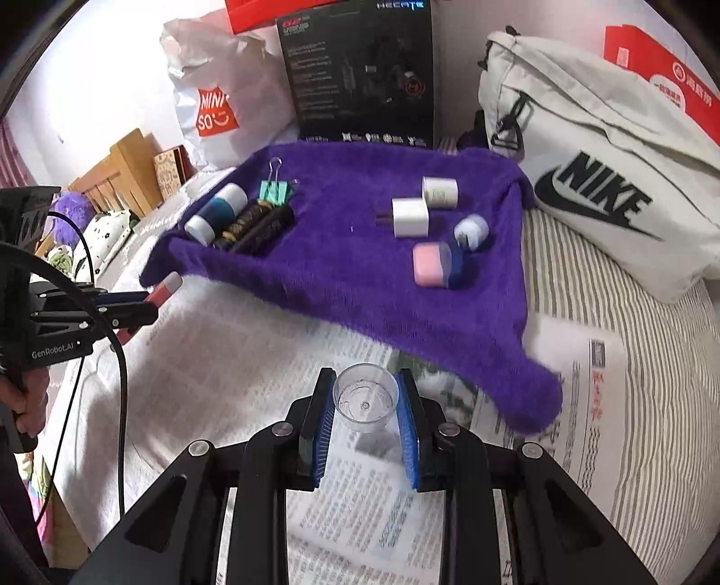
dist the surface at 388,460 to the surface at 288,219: 22.1 cm.
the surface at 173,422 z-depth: 15.4 cm.
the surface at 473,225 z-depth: 20.1 cm.
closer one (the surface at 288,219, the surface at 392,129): The surface at 288,219.
